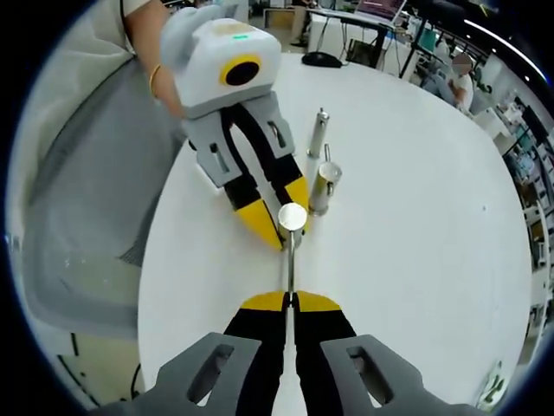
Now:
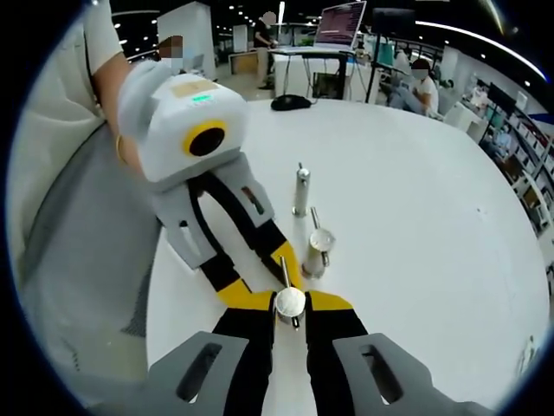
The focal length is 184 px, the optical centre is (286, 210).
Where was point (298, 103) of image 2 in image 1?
[329, 62]
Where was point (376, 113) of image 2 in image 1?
[405, 90]
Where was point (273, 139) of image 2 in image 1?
[299, 89]
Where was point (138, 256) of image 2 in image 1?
[153, 180]
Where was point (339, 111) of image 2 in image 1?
[369, 78]
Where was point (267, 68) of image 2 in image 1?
[302, 26]
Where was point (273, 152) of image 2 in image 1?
[298, 100]
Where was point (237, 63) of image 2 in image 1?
[272, 18]
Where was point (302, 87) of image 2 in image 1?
[336, 49]
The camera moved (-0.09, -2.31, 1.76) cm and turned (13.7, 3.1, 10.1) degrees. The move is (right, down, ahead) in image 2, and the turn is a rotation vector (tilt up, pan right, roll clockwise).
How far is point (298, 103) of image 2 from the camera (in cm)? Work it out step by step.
In image 1: (329, 62)
Lens distortion: too large to triangulate
Estimated depth ≈ 42.7 cm
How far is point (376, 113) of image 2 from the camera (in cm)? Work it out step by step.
In image 1: (405, 90)
Lens distortion: too large to triangulate
Estimated depth ≈ 46.1 cm
